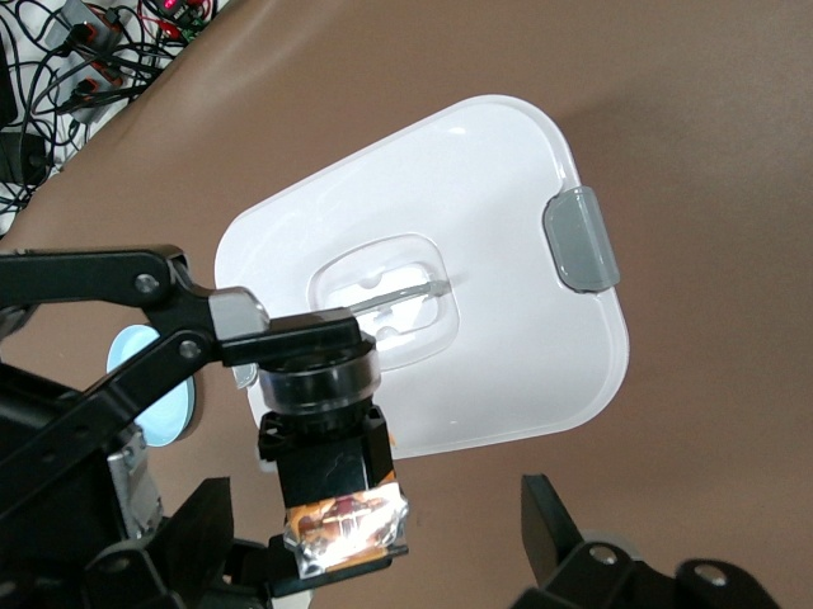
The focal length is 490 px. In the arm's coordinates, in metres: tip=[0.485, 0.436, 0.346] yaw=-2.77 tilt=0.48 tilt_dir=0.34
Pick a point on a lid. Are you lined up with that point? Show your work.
Lid: at (424, 234)
Where the gripper would land: (376, 485)
Gap right in the image ≈ -0.070 m (measured parallel to the ground, though from here the point appears right of the landing spot)
Gap up in the image ≈ 0.092 m
Image right, in the arm's axes = (cos(yaw), sin(yaw)) = (cos(-2.77), sin(-2.77)) = (-0.932, -0.363)
Image up, in the arm's axes = (-sin(yaw), cos(yaw)) = (0.363, -0.932)
Move = gap right × image right + gap up × image up = -0.070 × (-0.932, -0.363) + 0.092 × (0.363, -0.932) = (0.099, -0.060) m
Goal = tip + move = (0.485, 0.436) + (0.099, -0.060) = (0.584, 0.376) m
Distance to move = √(0.099² + (-0.060)²) = 0.116 m
Lined up (within 0.02 m)? 0.116 ≥ 0.02, so no
